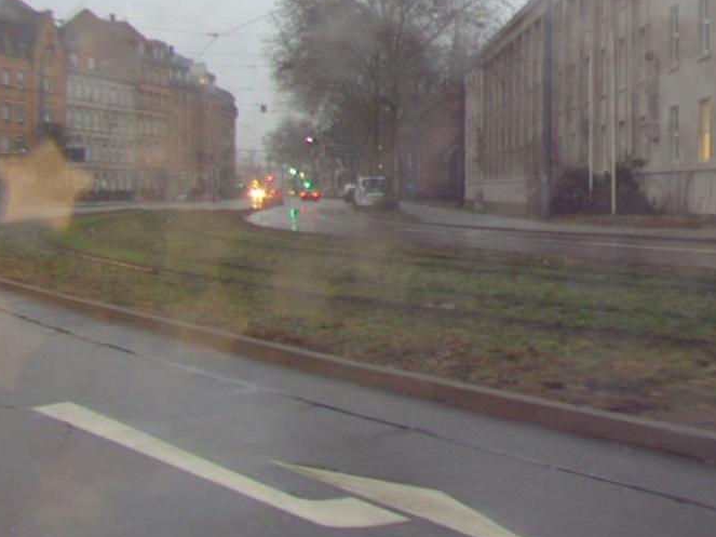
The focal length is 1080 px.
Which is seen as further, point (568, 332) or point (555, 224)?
point (555, 224)

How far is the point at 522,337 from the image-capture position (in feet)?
31.9

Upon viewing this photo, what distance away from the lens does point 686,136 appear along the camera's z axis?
116ft

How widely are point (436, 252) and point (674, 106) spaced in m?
17.4

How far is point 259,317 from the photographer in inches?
464

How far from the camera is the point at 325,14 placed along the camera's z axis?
49602mm

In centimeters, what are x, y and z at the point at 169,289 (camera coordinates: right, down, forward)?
(-249, 24, 1577)

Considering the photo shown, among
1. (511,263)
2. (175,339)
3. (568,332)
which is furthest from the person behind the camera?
(511,263)

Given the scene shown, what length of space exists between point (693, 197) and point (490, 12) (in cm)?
2573

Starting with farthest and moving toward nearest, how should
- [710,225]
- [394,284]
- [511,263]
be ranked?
[710,225]
[511,263]
[394,284]

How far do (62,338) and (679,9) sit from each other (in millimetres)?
29470

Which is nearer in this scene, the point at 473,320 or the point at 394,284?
the point at 473,320

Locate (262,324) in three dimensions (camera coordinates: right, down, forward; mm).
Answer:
(-880, 523, 11141)

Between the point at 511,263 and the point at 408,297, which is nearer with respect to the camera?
the point at 408,297

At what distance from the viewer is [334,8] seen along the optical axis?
5268 cm

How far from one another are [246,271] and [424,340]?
924 cm

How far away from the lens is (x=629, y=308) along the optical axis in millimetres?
12062

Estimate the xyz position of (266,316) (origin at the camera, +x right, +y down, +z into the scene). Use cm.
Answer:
(-89, 47, 1176)

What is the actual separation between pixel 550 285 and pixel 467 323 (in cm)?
416

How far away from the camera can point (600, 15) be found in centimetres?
4859

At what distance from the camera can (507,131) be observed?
75.3 meters

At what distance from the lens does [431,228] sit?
1514 inches

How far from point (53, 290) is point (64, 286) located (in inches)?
8.6
